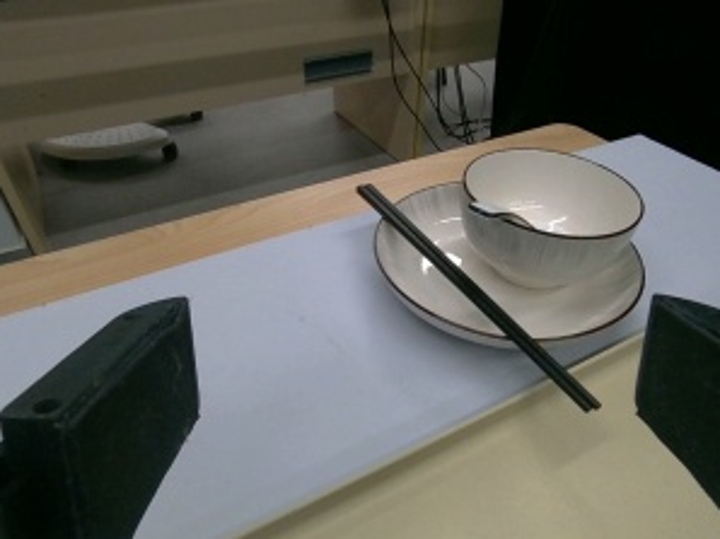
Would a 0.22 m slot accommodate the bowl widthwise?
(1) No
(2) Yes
(2)
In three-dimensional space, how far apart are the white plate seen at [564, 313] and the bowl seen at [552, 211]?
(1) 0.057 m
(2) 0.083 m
(2)
